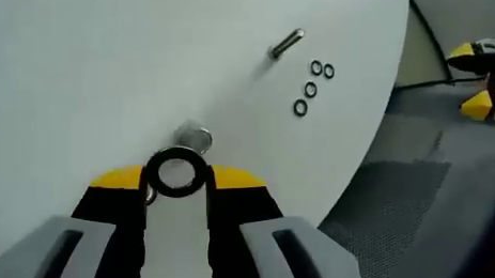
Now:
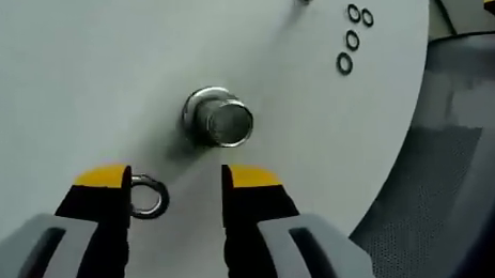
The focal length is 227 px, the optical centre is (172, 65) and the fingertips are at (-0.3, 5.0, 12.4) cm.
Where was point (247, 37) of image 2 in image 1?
[224, 84]
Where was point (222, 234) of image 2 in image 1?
[206, 235]
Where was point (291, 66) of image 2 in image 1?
[254, 108]
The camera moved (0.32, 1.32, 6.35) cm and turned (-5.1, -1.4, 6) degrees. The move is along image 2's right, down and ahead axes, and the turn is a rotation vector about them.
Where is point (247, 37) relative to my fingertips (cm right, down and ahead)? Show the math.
Same point in image 1: (224, 84)
Lens distortion: small
Corrected for the turn = (224, 84) rotated by (5.1, 1.4, -6) degrees = (230, 58)
Shift in y = 58 − 37 = 21 px
Pixels from centre = 58 − 65 = -7 px
Depth = (focal length × move down − pixels from centre × move ahead) / shift = (227 × 1.32 − (-7) × 6.35) / 21 = (299.64 − (-44.45)) / 21 = 344.09 / 21 = 16.4 cm
Right of the camera ≈ 5.7 cm
Down from the camera ≈ -2.1 cm
Offset = (right, down, depth) − fingertips = (5.7, -2.1, 16.4) − (-0.3, 5.0, 12.4) = (6.0, -7.1, 4.0) cm
Between the fingers? no
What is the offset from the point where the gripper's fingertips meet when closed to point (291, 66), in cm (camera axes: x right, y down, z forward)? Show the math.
Same point in image 1: (254, 108)
Lens distortion: too large to triangulate
Depth ≈ 15.1 cm
Right of the camera ≈ 8.8 cm
Down from the camera ≈ 0.1 cm
Offset = (right, down, depth) − fingertips = (8.8, 0.1, 15.1) − (-0.3, 5.0, 12.4) = (9.1, -4.9, 2.7) cm
Between the fingers? no
